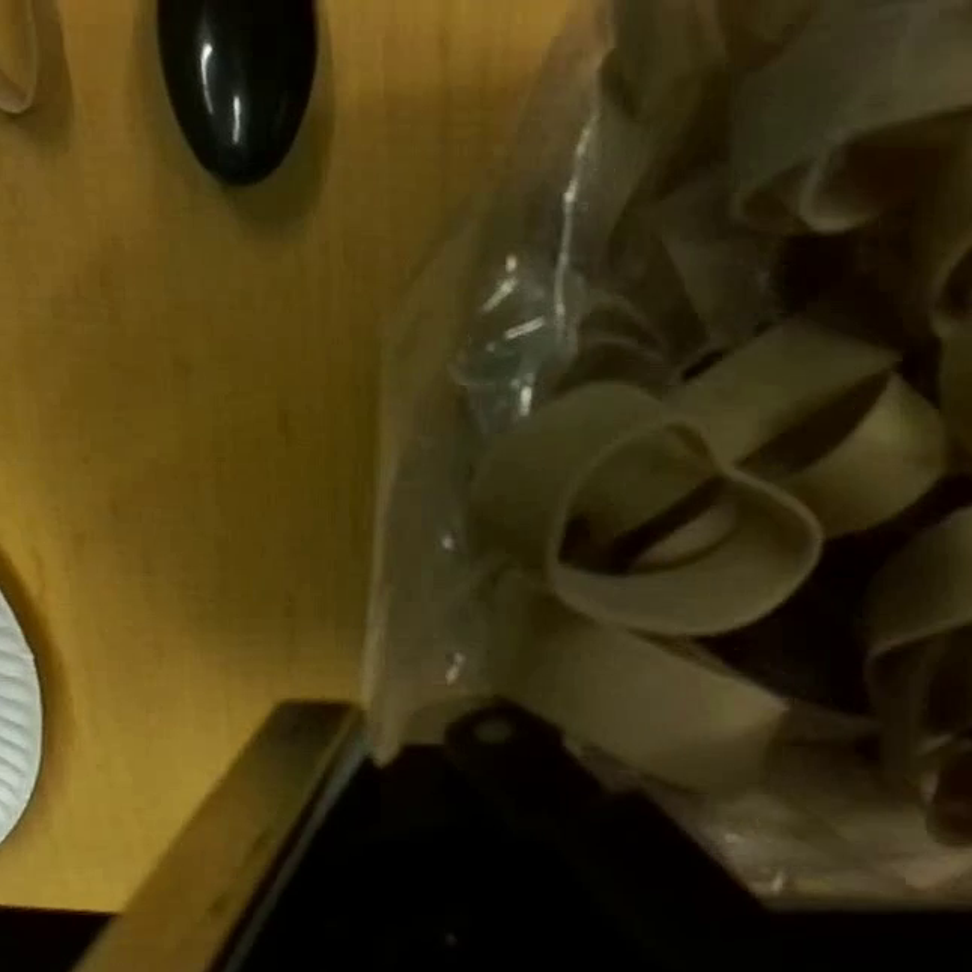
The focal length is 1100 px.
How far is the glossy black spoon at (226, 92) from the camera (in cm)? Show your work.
True span ≈ 3.1 cm
Endpoints: (167, 92), (310, 92)
Span in pixels = 310 − 167 = 143 px
Distance = focal length × true span / span in pixels = 1100 × 3.1 / 143 = 23.8 cm
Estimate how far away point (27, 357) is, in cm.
29.2
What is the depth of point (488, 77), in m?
0.249
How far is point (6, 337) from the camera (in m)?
0.289
